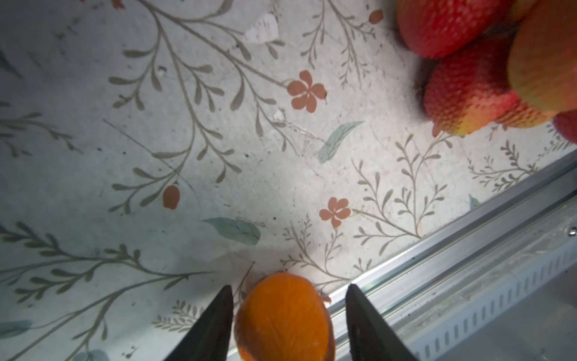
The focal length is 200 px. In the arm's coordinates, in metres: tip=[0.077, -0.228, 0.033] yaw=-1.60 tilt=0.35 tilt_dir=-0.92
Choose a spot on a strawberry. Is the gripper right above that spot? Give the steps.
Strawberry: at (469, 95)
Going straight down, the gripper lands at: (287, 297)
Offset right in the image ≈ 0.083 m
Offset up in the image ≈ 0.084 m
Image right, in the arm's axes = (cos(yaw), sin(yaw)) = (cos(-1.60), sin(-1.60)) = (-0.029, -1.000)
Image up, in the arm's axes = (-sin(yaw), cos(yaw)) = (1.000, -0.029)
Move = offset right × image right + offset up × image up = 0.083 × (-0.029, -1.000) + 0.084 × (1.000, -0.029) = (0.082, -0.085) m
New position = tip + move = (0.077, -0.228) + (0.082, -0.085) = (0.159, -0.313) m
Length of the move = √(0.082² + (-0.085)²) = 0.118 m
Lined up (within 0.02 m)? 0.118 ≥ 0.02, so no
